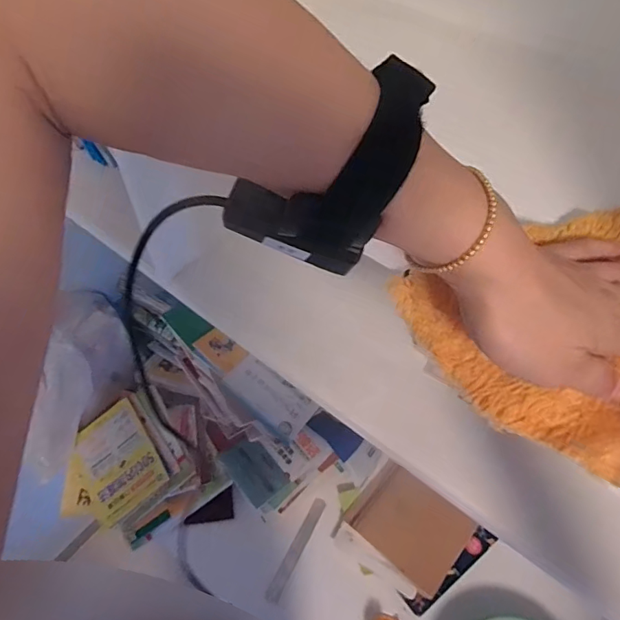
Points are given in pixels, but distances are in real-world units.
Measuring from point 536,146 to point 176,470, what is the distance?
2.844 feet

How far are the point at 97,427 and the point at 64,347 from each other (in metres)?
0.205

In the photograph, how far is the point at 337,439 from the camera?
39.94 inches

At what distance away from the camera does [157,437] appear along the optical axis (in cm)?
101.3

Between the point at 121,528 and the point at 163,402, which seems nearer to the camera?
the point at 121,528

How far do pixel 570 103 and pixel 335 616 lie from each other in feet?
3.110

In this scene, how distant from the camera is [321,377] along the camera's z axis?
53.4 centimetres

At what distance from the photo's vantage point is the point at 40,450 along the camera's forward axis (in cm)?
98.6

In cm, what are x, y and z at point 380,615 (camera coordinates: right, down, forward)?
(13.7, 59.7, 91.5)

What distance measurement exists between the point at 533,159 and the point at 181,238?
40.2 cm

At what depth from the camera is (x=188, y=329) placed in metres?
0.970

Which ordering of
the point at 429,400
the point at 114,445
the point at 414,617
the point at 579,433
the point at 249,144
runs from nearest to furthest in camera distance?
the point at 249,144
the point at 579,433
the point at 429,400
the point at 414,617
the point at 114,445

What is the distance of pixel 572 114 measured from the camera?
0.428 m

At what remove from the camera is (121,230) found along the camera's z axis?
0.645 metres

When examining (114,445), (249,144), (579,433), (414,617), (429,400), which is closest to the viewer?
(249,144)

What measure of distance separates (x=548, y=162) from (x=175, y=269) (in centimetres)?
42.9

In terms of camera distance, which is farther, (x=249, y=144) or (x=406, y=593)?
(x=406, y=593)

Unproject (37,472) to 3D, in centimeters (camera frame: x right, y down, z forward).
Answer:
(-58.2, 34.7, 99.4)

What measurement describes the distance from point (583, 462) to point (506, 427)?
0.038 metres

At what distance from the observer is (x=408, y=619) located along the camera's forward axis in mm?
909

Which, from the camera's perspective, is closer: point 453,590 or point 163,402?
point 453,590

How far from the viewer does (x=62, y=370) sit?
3.227ft

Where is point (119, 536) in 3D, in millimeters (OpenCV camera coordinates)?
(-380, 453, 932)
